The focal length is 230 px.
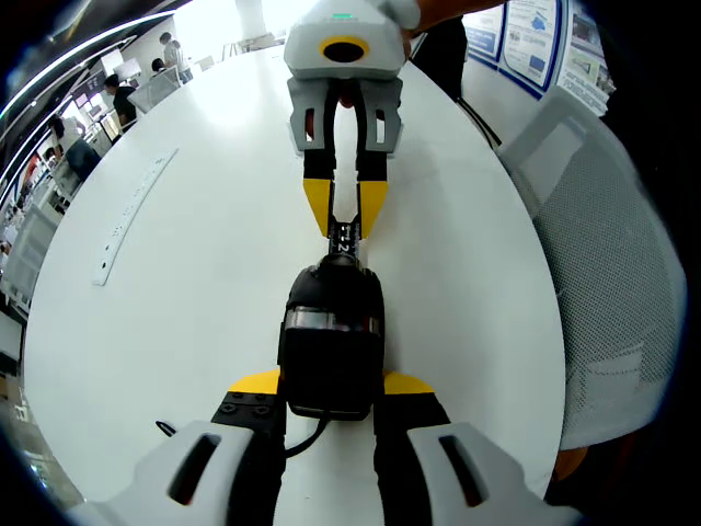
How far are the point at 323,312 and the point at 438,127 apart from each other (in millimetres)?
376

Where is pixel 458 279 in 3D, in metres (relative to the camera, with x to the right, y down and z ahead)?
(0.105, 0.011, 0.187)

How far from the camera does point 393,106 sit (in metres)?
0.136

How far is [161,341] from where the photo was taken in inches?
6.51

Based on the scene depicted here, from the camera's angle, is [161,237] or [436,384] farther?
[161,237]

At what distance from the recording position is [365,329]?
0.090 meters

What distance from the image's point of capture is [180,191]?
0.858ft

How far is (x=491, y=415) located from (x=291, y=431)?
0.158 meters

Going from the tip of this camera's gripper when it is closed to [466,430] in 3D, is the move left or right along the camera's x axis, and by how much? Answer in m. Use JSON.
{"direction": "right", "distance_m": 0.037}

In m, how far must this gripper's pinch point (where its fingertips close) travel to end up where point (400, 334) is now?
0.068

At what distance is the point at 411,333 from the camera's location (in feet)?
0.551

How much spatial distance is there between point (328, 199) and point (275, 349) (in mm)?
119

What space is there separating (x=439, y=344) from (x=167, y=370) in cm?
23.9

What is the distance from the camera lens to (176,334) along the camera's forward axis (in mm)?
169

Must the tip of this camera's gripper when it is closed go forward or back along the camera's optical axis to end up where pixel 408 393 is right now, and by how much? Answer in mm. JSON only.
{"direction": "back", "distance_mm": 32}

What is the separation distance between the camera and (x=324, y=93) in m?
0.135

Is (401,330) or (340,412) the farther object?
(401,330)

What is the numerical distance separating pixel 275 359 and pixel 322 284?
0.098m

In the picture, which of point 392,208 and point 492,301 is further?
point 392,208

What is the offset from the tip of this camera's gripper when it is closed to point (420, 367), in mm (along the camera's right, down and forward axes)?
(56, 17, 40)

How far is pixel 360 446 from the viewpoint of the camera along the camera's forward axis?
0.129m

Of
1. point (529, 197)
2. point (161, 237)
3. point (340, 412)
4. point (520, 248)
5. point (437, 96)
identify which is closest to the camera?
point (340, 412)

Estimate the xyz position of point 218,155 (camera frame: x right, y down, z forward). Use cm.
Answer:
(-18.9, -17.4, 29.4)

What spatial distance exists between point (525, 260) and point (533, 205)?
13.4 centimetres

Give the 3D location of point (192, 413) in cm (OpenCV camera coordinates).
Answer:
(-12.4, 12.3, 13.6)

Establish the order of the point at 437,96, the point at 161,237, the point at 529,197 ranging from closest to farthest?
the point at 161,237 < the point at 529,197 < the point at 437,96

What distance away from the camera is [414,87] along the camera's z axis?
421mm
